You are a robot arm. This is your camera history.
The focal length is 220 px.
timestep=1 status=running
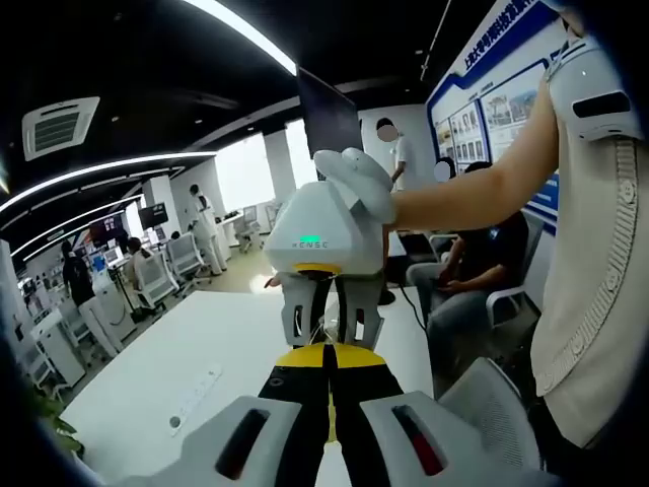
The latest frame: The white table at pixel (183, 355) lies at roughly 56 cm from the camera.
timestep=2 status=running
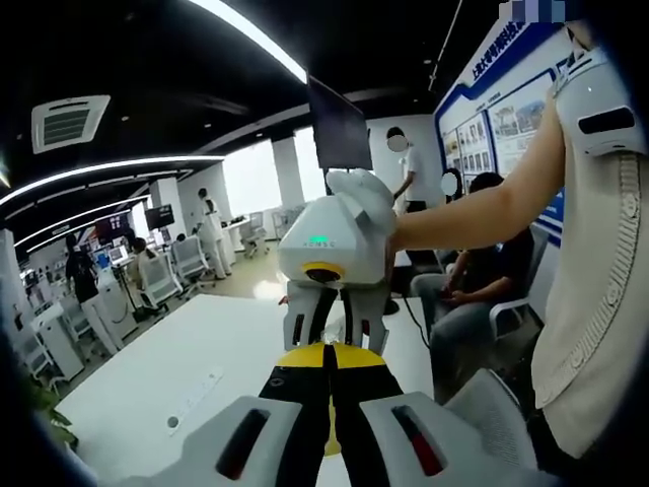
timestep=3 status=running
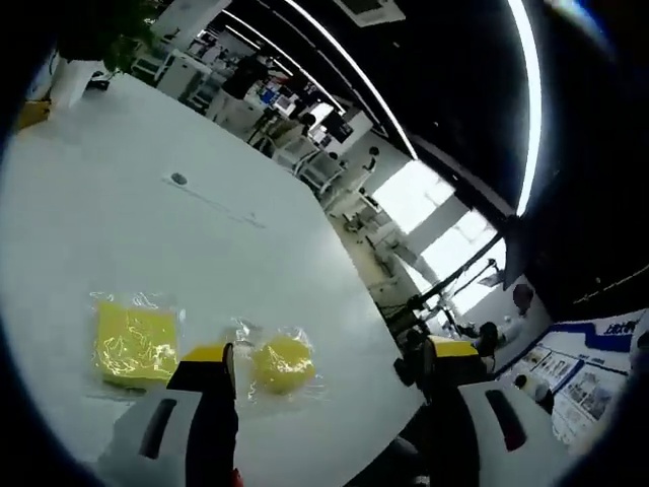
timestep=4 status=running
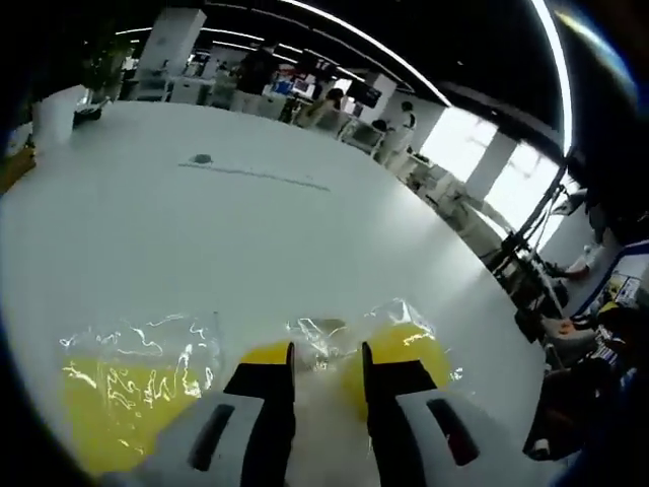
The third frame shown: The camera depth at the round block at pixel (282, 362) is 24 cm.
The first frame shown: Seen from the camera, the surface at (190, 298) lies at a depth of 100 cm.
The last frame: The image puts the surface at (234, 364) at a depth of 12 cm.
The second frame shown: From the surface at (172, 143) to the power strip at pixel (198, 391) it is 497 cm.
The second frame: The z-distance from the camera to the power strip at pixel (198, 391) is 42 cm.
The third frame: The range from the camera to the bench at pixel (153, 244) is 23 cm.
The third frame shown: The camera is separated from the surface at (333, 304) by 53 cm.
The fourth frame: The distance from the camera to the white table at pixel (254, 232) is 22 cm.
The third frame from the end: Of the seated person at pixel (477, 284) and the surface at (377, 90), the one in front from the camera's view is the seated person at pixel (477, 284).
